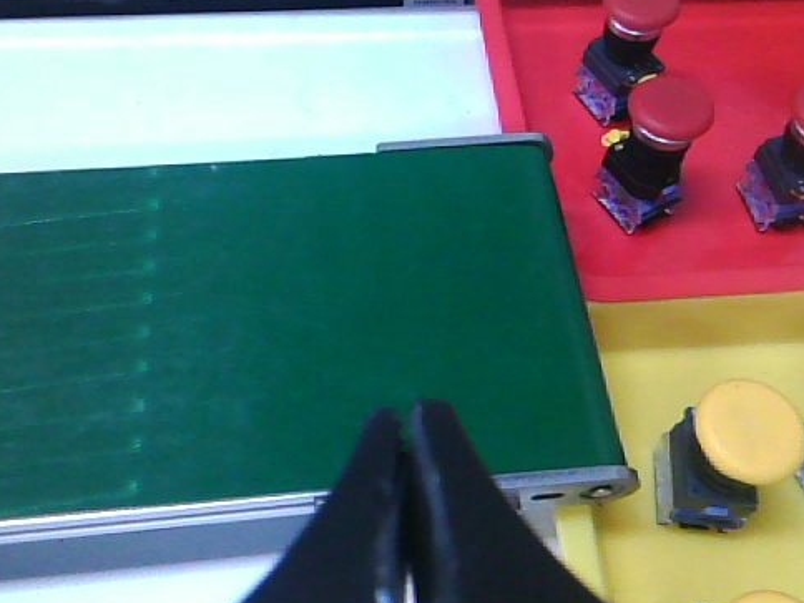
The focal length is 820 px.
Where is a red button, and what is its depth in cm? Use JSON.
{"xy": [638, 0], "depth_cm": 40.9}
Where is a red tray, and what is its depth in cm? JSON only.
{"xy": [779, 12], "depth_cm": 52.1}
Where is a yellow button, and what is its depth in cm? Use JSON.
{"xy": [750, 431], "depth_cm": 28.4}
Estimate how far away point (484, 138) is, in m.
0.366
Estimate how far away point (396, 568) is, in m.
0.077
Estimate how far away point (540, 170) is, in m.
0.359
